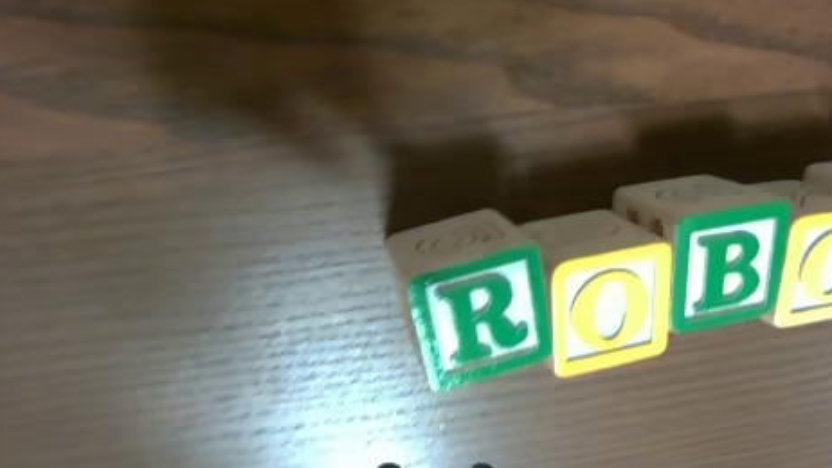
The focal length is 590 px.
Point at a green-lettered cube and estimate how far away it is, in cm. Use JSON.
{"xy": [723, 220], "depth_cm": 13.1}
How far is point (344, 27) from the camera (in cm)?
12.9
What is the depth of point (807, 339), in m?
0.20
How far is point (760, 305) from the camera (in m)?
0.14
